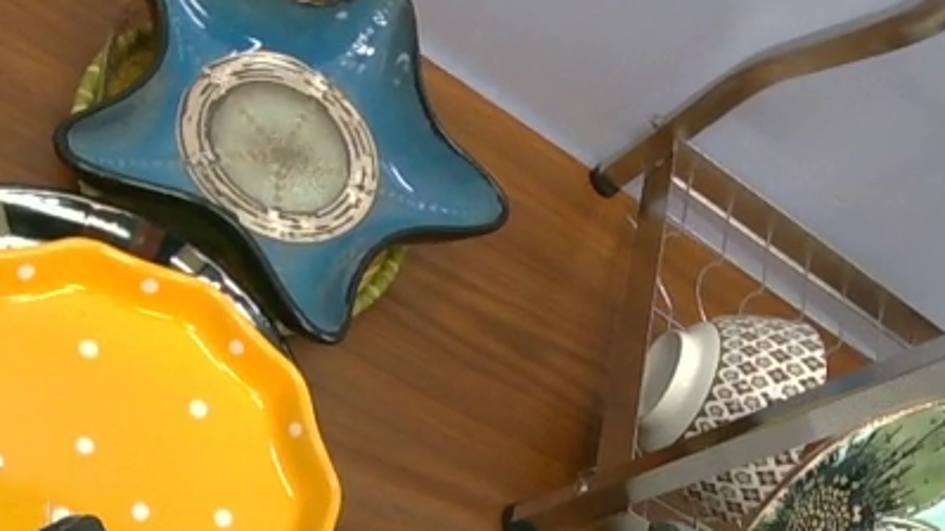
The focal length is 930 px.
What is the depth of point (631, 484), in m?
0.428
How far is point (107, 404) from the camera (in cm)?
35.3
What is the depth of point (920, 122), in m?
0.554
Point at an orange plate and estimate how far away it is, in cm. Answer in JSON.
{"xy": [17, 389], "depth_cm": 33.8}
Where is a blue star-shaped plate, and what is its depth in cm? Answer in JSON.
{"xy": [275, 126], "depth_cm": 45.9}
